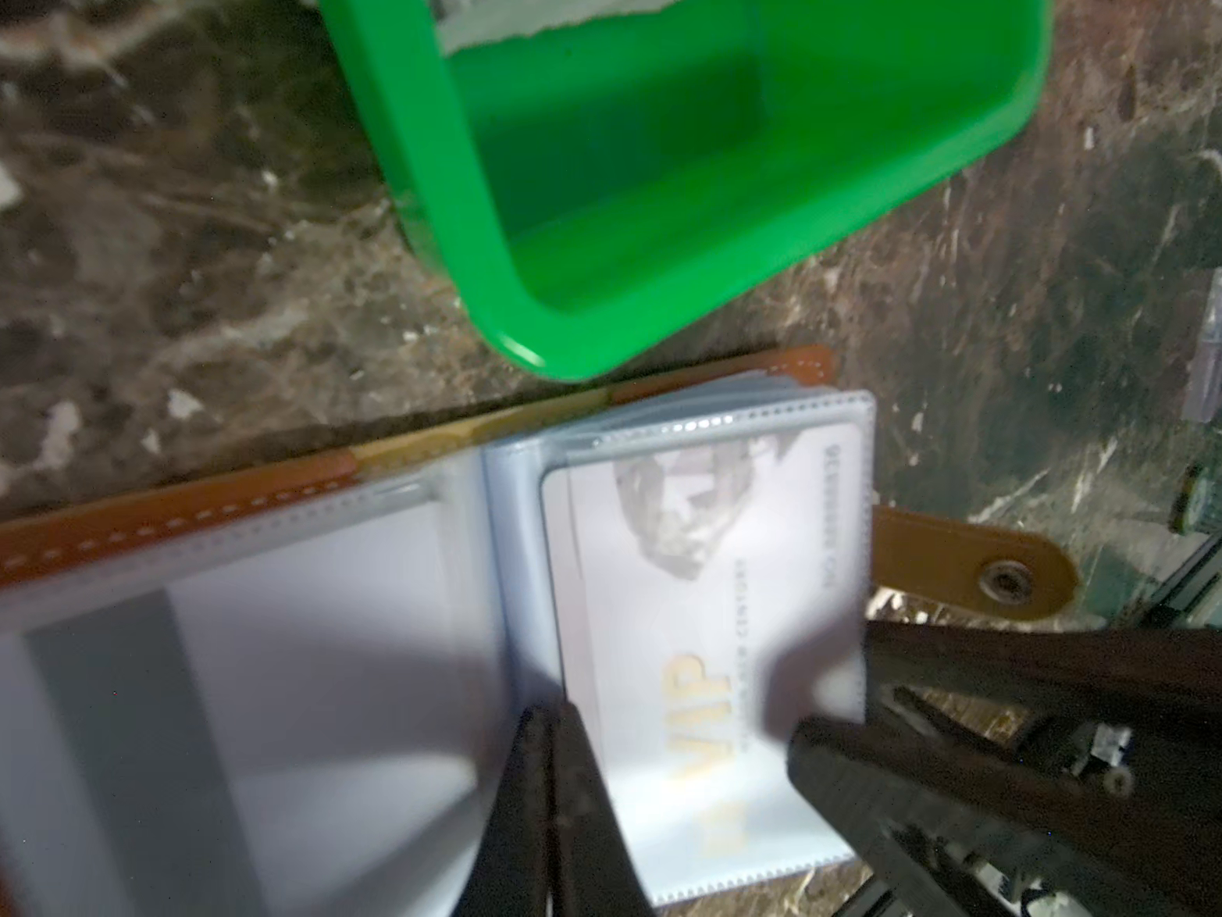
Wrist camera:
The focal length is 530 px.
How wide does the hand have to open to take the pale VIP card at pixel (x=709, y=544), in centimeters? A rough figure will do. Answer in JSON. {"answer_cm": 5}
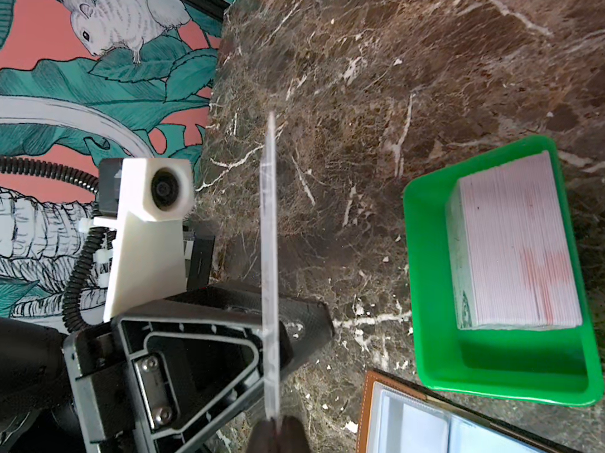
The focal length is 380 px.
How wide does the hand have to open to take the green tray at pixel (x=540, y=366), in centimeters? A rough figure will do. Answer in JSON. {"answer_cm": 9}
